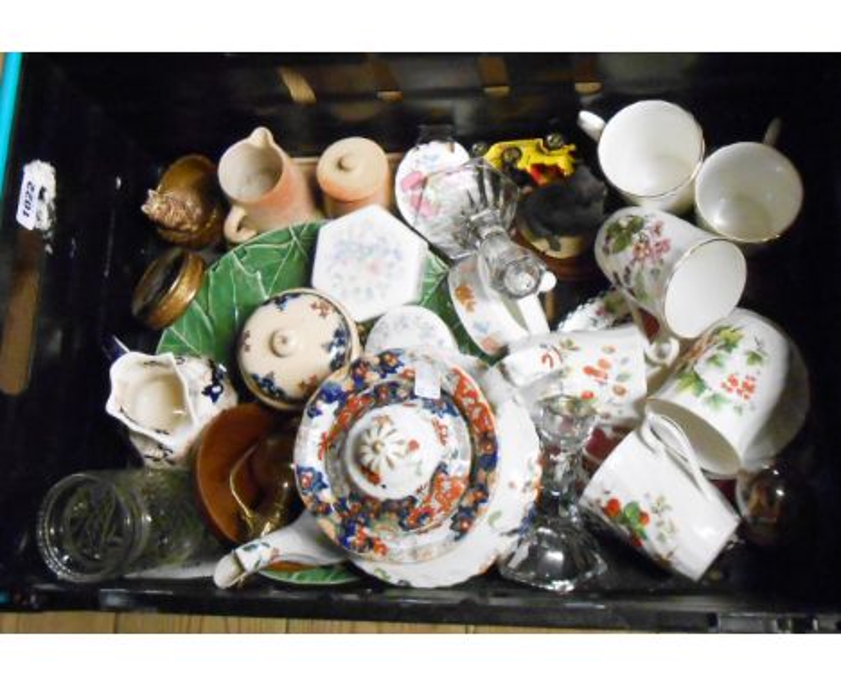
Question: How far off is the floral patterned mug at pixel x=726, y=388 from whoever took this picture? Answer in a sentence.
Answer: I'd estimate 93.9 cm.

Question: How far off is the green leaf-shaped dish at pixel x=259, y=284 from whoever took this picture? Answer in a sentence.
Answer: I'd estimate 108.4 cm.

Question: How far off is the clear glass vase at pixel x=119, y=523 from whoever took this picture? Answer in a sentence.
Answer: I'd estimate 95.1 cm.

